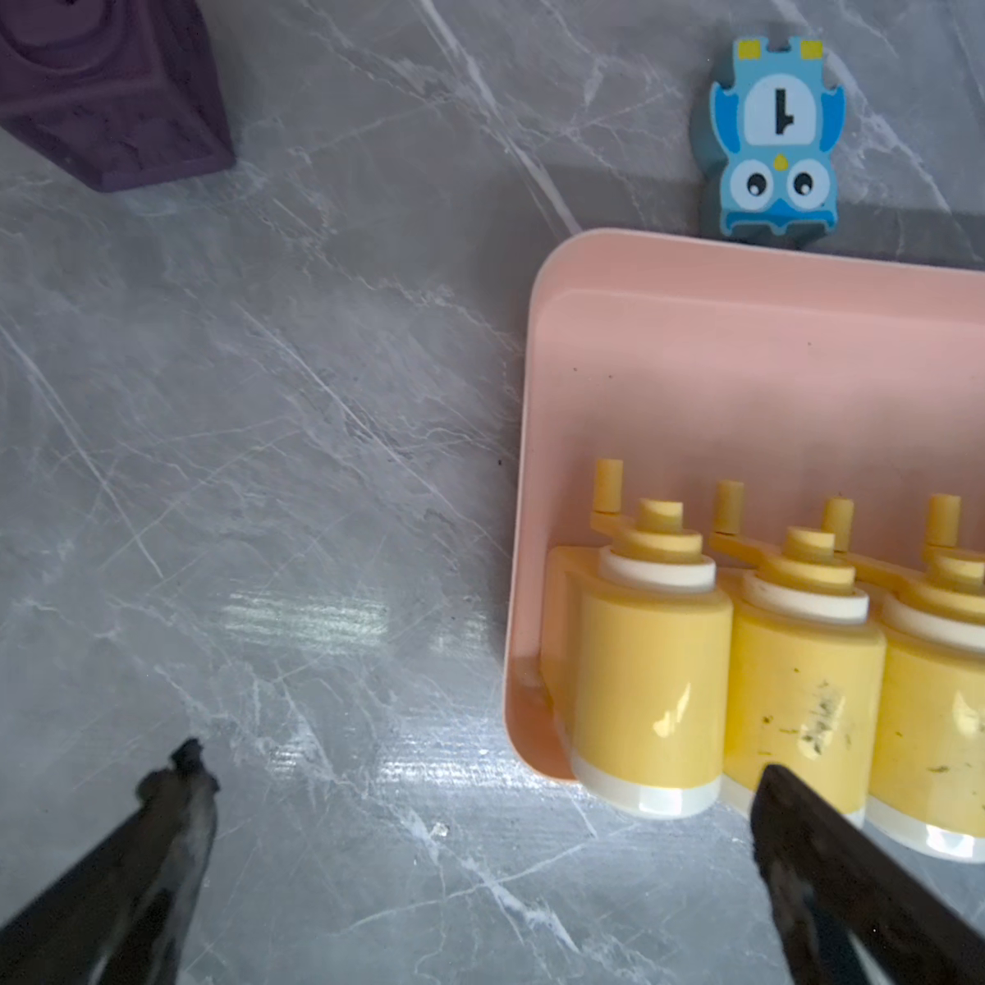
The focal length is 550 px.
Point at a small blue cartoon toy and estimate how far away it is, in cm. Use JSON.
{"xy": [765, 117], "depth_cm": 21.2}
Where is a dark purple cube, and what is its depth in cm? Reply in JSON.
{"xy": [98, 84], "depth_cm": 16.6}
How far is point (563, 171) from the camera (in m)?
0.23
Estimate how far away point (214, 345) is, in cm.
22.3
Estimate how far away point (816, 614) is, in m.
0.16
